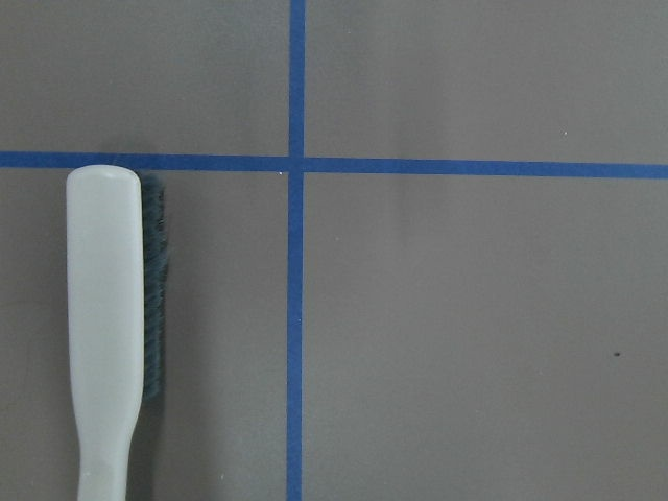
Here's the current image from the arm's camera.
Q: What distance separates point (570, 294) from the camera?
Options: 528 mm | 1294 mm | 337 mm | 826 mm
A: 337 mm
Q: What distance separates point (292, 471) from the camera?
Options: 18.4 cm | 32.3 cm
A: 32.3 cm
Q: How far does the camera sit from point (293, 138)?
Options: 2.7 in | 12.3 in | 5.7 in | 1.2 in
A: 12.3 in
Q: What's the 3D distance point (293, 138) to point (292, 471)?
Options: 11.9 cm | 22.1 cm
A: 22.1 cm
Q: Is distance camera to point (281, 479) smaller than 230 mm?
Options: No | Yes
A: No
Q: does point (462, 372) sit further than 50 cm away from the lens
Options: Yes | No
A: No
